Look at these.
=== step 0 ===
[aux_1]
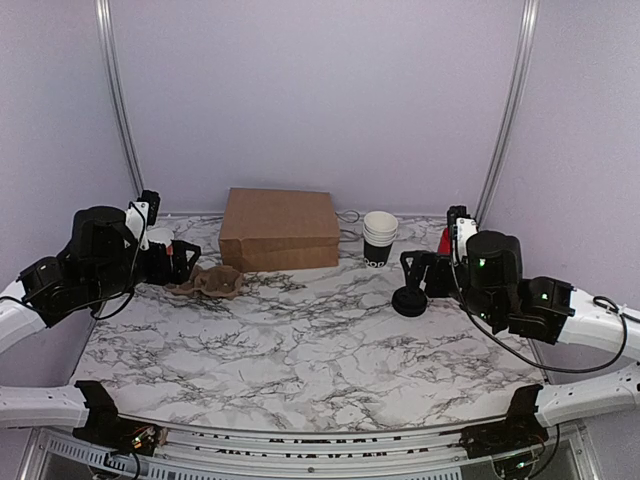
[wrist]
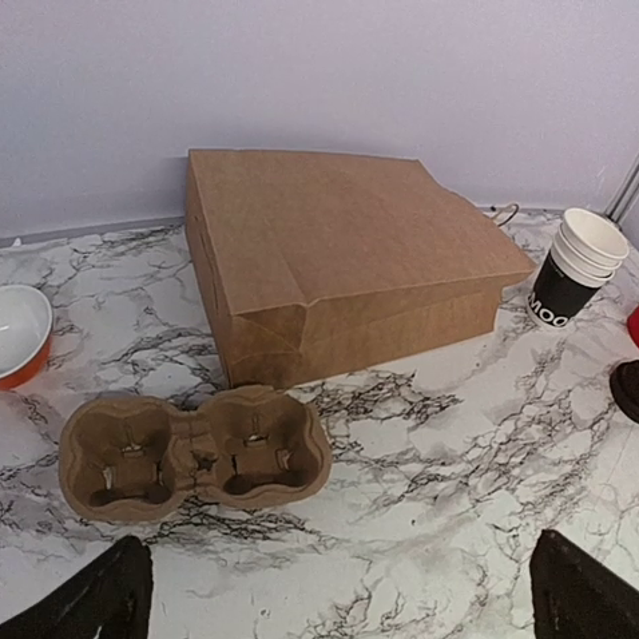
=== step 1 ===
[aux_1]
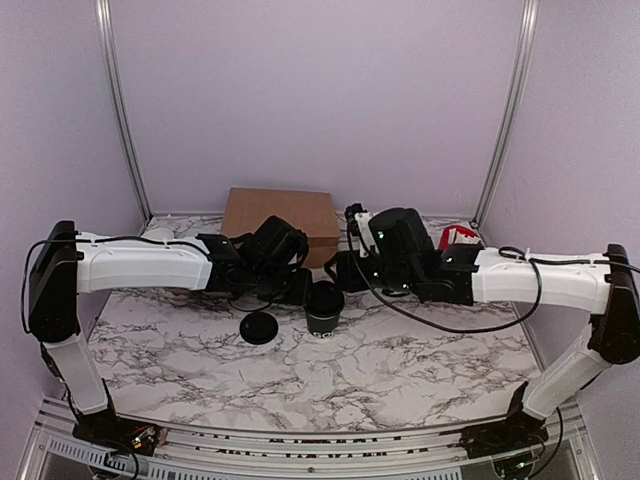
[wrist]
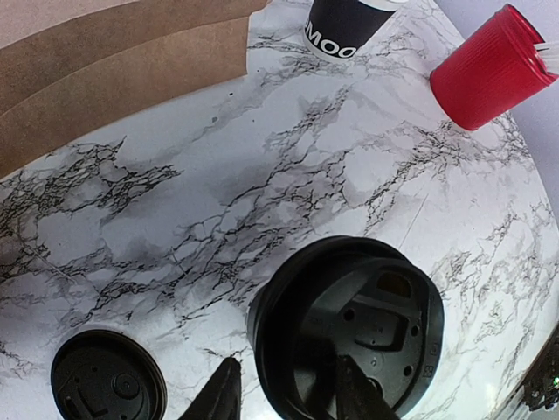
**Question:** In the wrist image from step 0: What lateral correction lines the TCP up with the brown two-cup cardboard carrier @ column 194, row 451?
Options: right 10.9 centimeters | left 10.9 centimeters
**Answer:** left 10.9 centimeters

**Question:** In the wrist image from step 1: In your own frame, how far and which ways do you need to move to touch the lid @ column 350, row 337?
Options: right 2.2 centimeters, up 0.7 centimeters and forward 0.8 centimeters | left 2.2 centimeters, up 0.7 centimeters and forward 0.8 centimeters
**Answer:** right 2.2 centimeters, up 0.7 centimeters and forward 0.8 centimeters

